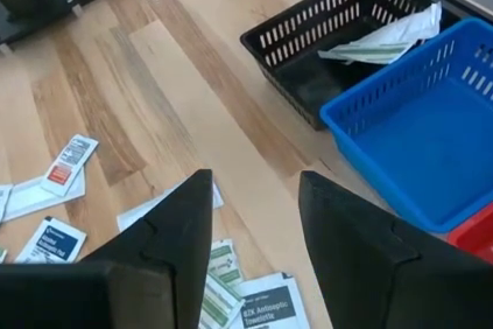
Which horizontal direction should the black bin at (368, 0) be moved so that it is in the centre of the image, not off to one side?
left
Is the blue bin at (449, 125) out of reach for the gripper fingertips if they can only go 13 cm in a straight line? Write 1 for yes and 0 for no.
1
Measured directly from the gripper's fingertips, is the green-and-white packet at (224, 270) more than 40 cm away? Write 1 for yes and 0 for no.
0
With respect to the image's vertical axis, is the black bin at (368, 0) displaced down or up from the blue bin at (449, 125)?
up
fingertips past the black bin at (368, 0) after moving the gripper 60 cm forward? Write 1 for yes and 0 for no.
1
